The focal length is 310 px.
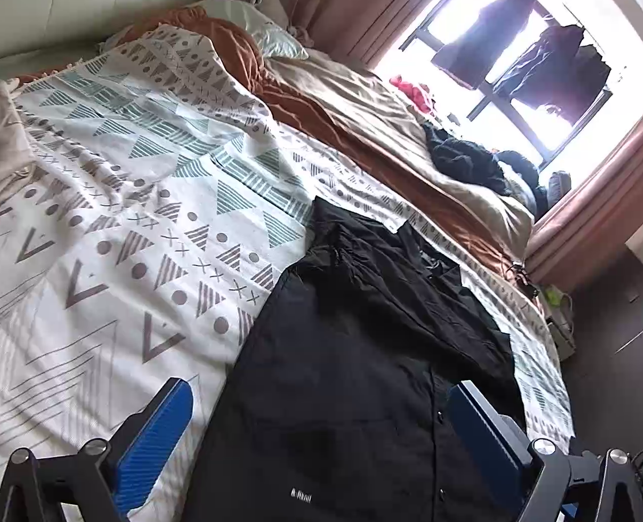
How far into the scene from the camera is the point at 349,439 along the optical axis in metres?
0.23

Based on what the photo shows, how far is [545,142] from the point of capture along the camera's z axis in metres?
1.98

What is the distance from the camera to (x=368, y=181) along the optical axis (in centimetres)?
72.5

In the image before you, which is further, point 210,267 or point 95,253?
point 210,267

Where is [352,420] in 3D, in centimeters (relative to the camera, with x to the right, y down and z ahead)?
(2.9, 14.2, 25.3)

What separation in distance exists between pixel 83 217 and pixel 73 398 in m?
0.17

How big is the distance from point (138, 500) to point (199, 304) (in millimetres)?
211

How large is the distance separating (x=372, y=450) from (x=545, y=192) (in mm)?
2021

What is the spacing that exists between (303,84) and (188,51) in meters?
0.42

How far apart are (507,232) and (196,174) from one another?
1.13m

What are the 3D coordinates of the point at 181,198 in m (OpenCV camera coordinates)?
(-0.165, -0.078, 0.340)

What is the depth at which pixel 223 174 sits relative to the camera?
0.43 meters

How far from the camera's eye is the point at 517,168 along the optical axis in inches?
66.74

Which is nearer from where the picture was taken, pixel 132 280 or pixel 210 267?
pixel 132 280

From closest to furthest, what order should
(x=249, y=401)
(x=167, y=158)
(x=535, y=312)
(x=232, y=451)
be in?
(x=232, y=451) → (x=249, y=401) → (x=167, y=158) → (x=535, y=312)

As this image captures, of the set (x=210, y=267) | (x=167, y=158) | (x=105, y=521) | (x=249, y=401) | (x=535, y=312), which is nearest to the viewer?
(x=105, y=521)

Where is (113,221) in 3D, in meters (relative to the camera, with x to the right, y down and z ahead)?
(-0.199, -0.044, 0.252)

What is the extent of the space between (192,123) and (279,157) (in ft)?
0.57

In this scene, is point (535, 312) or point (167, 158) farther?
point (535, 312)

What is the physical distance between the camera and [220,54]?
0.61 m

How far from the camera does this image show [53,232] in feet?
0.67

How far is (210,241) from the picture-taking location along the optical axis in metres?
0.33

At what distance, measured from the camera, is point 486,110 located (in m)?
2.04
